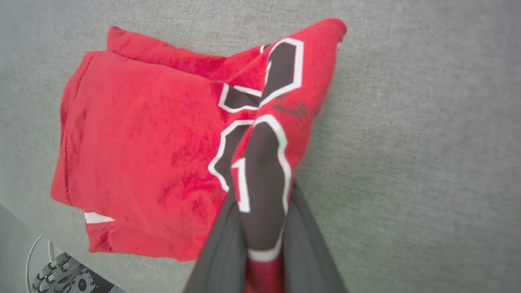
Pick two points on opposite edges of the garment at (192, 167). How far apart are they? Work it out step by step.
Physical span ≈ 15.7 cm
Opposite edges: (183, 260), (204, 54)
Span in pixels = sqrt((204 - 183)^2 + (260 - 54)^2) = 207 px
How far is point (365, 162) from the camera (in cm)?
12.7
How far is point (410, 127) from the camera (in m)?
0.124
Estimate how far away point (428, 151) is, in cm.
12.0
